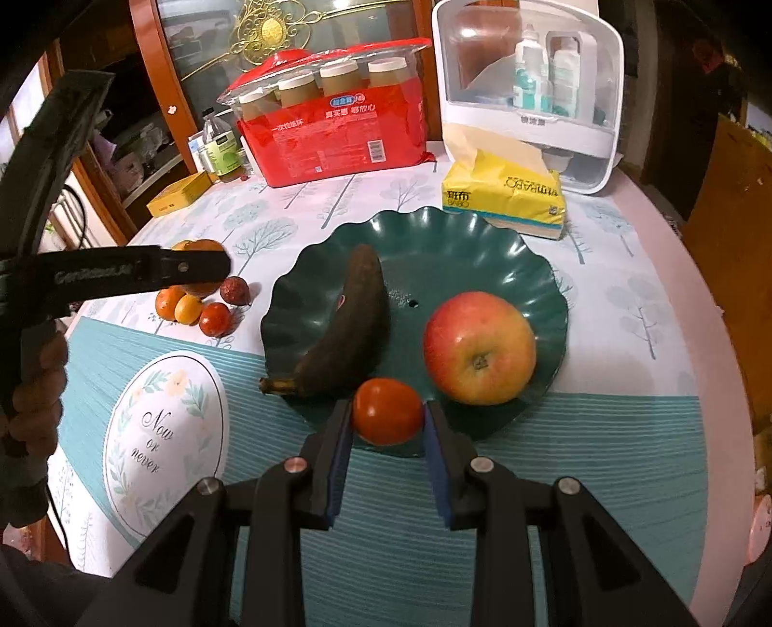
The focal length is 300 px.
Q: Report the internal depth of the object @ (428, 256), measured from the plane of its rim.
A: Approx. 20 millimetres
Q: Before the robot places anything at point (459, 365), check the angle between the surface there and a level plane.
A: Approx. 42 deg
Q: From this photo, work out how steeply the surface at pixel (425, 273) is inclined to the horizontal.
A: Approx. 1 deg
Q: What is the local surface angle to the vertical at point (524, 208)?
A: Approx. 6 deg
